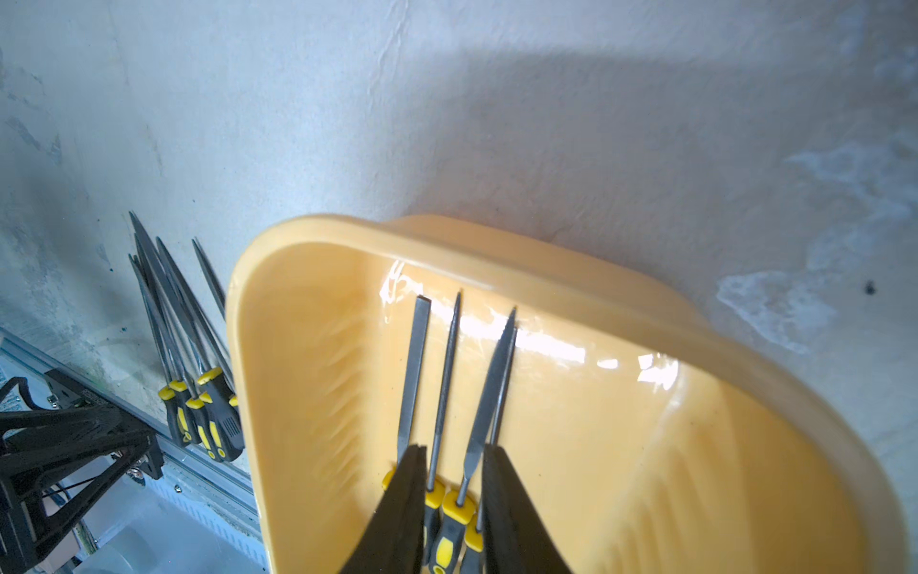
the storage box near (307,347) distance from fingertips: 76 millimetres.
